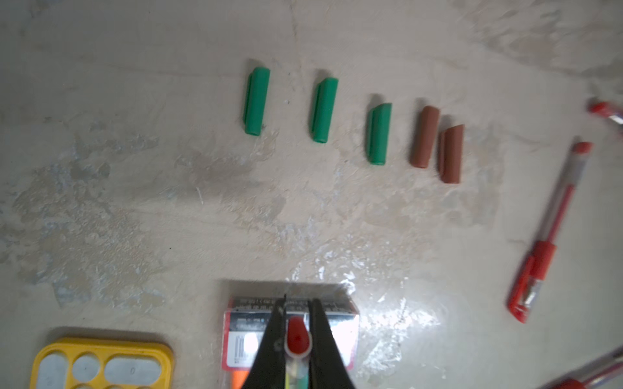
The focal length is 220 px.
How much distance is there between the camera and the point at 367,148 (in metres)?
0.17

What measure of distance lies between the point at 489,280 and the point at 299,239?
16.6 centimetres

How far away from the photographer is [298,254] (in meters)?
0.16

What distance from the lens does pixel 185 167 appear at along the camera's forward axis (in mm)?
152

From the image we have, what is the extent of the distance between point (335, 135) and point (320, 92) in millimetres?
31

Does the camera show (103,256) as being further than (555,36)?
No

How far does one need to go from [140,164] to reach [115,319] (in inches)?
4.06

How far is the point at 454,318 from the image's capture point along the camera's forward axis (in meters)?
0.18

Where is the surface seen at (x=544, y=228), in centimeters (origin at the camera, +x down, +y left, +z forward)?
(3.2, -21.0, 18.8)

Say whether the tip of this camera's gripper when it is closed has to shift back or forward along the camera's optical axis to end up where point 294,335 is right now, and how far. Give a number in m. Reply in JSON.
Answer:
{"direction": "back", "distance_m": 0.020}

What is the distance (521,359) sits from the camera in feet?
0.62

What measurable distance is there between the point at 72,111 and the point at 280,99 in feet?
0.45

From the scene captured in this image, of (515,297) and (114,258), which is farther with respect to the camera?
(515,297)

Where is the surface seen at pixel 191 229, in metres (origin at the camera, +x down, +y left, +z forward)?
(0.027, 0.077, 0.154)

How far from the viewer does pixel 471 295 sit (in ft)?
0.60

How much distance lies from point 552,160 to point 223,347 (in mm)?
296

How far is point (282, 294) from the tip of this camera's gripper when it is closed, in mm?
74

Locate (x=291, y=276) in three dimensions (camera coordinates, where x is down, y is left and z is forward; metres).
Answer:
(0.061, 0.008, 0.164)

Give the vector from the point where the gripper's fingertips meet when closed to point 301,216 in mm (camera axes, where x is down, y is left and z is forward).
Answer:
(-31, 0, 68)

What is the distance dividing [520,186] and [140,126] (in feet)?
0.98

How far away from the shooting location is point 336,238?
16.7cm

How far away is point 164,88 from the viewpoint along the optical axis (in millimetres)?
149

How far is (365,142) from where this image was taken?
0.17 m

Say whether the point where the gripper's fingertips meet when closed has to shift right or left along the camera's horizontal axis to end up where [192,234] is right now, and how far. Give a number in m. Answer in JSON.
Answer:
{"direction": "left", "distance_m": 0.077}

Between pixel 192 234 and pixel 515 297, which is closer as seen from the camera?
pixel 192 234
